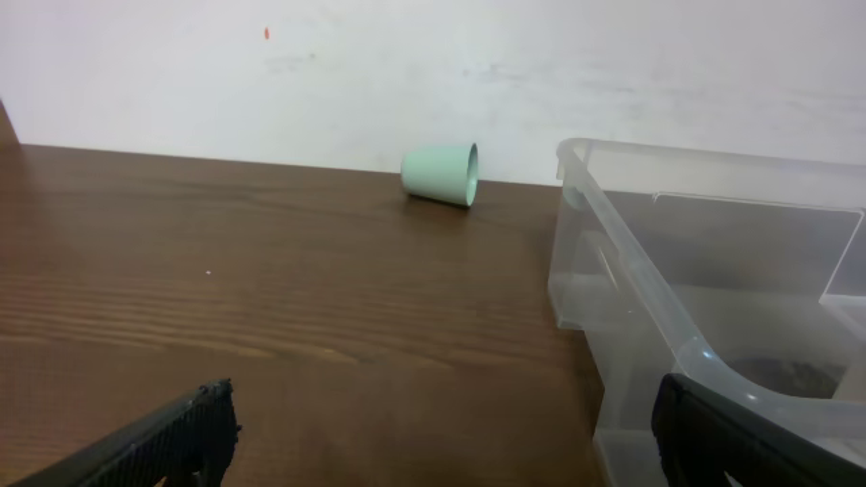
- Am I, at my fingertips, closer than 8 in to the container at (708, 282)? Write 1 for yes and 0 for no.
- 0
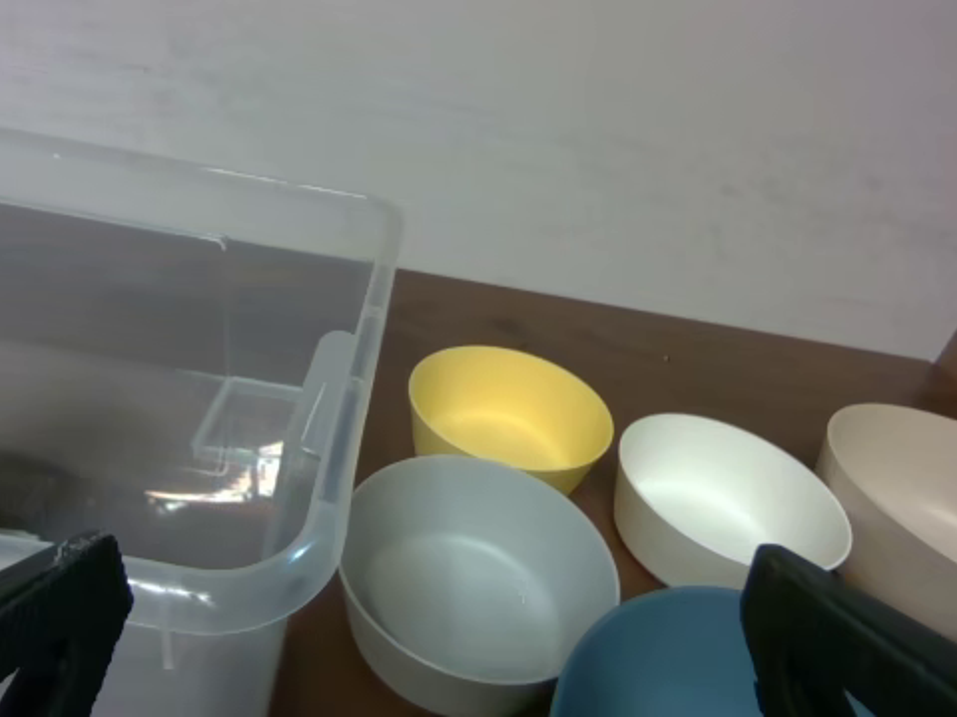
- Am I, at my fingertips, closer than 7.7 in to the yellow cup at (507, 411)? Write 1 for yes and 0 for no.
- 0
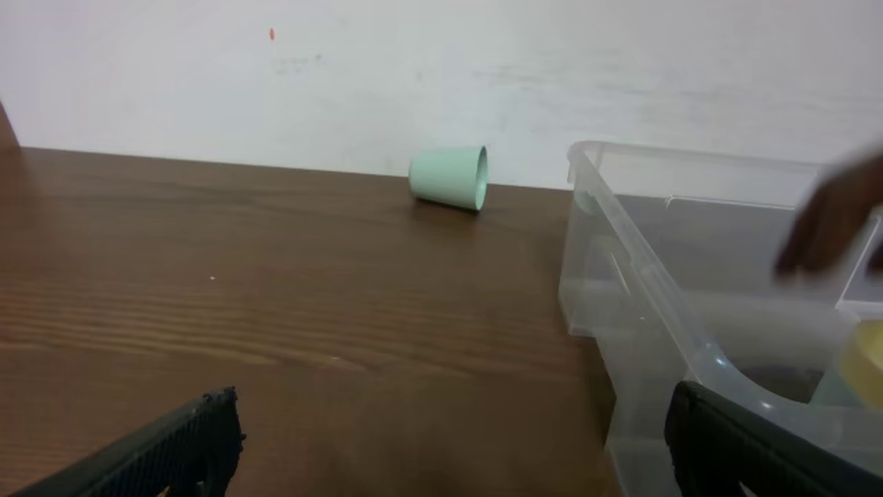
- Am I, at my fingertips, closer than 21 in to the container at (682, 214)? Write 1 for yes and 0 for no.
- 1
